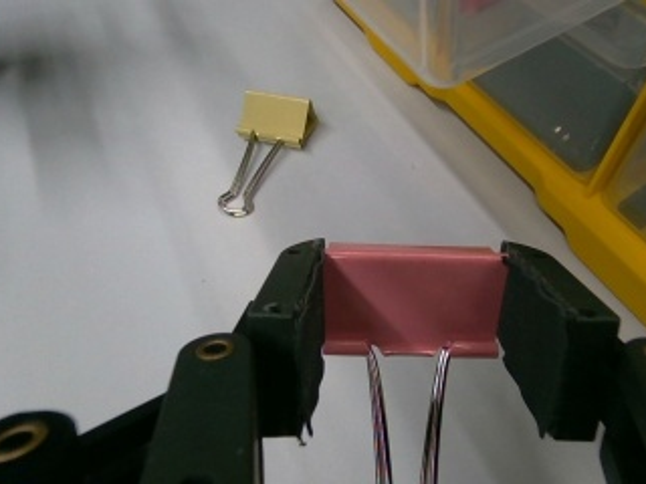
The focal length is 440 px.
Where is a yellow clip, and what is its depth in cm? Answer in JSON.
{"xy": [279, 115], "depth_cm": 25.1}
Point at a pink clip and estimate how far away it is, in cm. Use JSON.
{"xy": [412, 297], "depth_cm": 8.6}
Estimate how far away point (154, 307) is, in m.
0.22
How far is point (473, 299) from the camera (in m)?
0.09
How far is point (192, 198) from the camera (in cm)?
24.8
